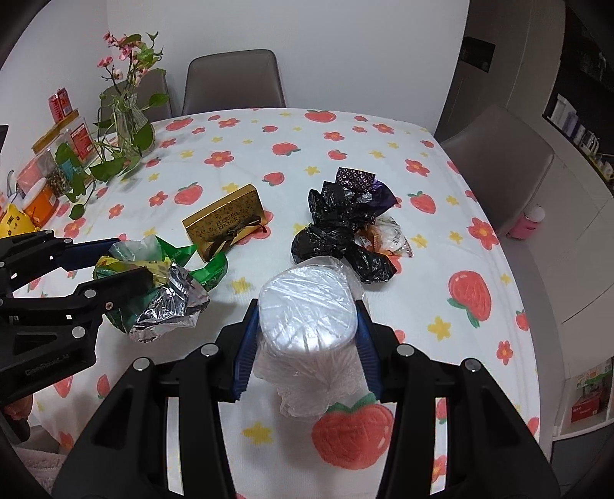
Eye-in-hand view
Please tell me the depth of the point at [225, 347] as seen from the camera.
approx. 8.1 cm
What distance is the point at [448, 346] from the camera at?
approx. 21.1 cm
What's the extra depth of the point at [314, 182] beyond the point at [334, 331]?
approx. 25.8 cm
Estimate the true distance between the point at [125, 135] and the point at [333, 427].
approx. 59.4 cm
